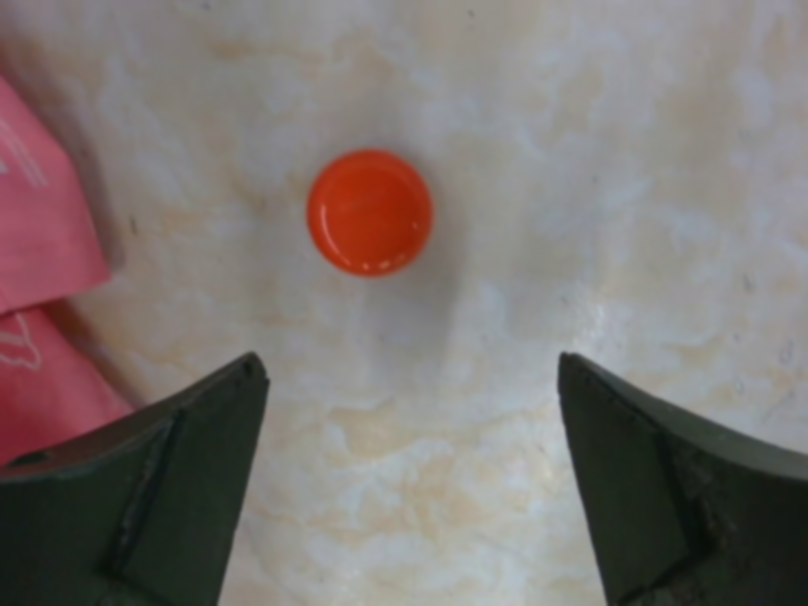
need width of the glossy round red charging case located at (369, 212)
My estimate is 48 millimetres.
